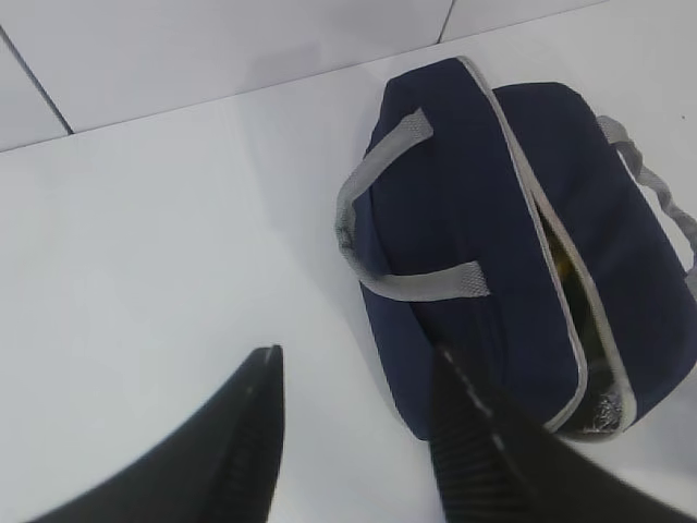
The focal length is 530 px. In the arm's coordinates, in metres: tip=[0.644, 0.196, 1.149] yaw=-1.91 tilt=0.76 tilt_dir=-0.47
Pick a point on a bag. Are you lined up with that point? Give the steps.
Bag: at (468, 218)
Where the gripper would land if lowered vertically: (300, 439)
Offset right in the image: about 0.074 m
Offset up in the image: about 0.099 m
Image right, in the arm's axes = (cos(yaw), sin(yaw)) = (cos(-1.91), sin(-1.91)) = (-0.333, -0.943)
Image up, in the arm's axes = (-sin(yaw), cos(yaw)) = (0.943, -0.333)
Move = offset right * image right + offset up * image up = 0.074 * (-0.333, -0.943) + 0.099 * (0.943, -0.333) = (0.069, -0.103) m
New position = tip + move = (0.644, 0.196) + (0.069, -0.103) = (0.713, 0.093) m
Distance to move = sqrt(0.069^2 + (-0.103)^2) = 0.124 m
Lined up (within 0.02 m)? 0.124 >= 0.02, so no
